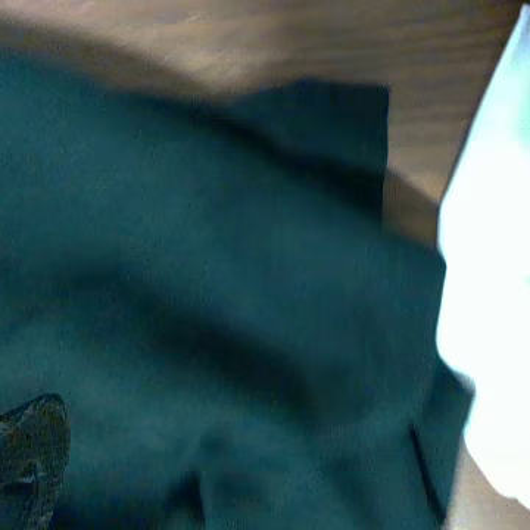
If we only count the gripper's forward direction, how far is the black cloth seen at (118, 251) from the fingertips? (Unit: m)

~0.107 metres

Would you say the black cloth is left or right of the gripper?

left

